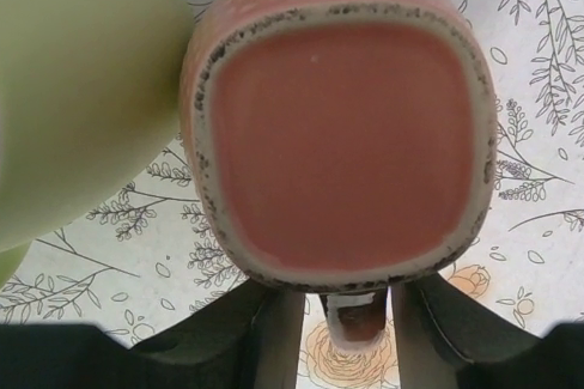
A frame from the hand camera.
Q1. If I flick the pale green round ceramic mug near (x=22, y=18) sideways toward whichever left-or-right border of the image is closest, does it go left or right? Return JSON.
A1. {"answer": "left"}

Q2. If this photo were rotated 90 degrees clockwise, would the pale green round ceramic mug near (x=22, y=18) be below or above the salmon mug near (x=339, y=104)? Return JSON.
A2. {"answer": "above"}

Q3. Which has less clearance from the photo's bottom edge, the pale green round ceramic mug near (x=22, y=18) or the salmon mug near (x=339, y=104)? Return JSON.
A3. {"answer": "the salmon mug"}

